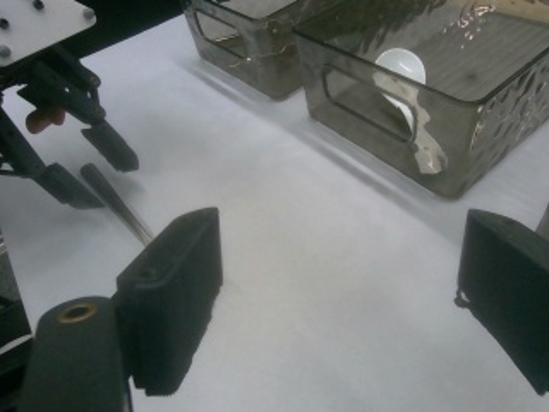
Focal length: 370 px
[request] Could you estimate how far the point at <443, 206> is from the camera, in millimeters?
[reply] 234 mm
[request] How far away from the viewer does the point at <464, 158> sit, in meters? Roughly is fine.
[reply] 0.21 m
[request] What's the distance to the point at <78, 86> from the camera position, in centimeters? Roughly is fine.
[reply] 27 cm
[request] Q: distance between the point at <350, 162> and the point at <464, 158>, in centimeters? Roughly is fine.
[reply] 9 cm
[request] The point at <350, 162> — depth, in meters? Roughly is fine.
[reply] 0.28 m
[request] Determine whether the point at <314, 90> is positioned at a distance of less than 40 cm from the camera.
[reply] yes
